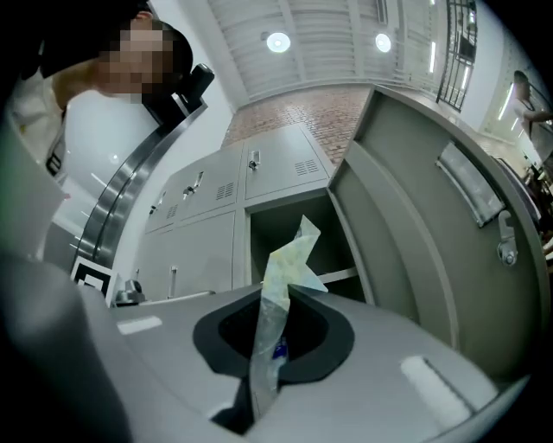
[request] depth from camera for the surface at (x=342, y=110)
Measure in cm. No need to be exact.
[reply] 133cm
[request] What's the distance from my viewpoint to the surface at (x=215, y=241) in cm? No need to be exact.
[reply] 34cm
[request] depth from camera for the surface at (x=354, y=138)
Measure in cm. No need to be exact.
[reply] 21cm
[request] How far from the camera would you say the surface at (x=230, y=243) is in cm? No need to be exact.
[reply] 32cm
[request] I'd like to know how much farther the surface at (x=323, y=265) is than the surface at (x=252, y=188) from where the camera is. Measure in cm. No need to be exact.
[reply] 7cm
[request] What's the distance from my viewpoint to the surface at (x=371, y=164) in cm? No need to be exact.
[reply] 18cm
